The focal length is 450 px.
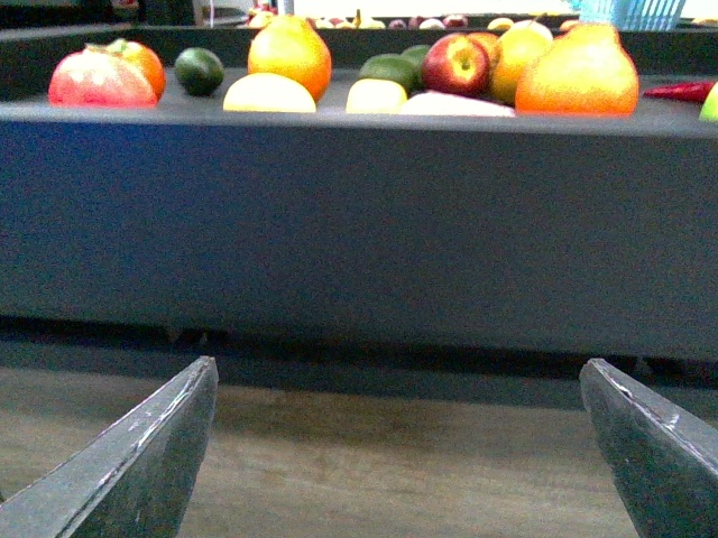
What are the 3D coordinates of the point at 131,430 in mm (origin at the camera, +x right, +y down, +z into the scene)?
(-37, 26, 73)

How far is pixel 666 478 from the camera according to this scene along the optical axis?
76 mm

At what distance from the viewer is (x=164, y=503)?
0.08 m

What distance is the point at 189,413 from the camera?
85mm

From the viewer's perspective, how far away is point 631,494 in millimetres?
85

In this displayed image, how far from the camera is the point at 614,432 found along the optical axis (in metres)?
0.09

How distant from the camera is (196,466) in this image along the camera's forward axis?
0.296 feet

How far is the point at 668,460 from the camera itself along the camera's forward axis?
7.5 centimetres

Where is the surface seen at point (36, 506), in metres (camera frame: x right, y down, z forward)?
(-0.043, 0.031, 0.059)

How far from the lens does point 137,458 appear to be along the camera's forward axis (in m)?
0.07

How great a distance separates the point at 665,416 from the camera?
0.254 feet
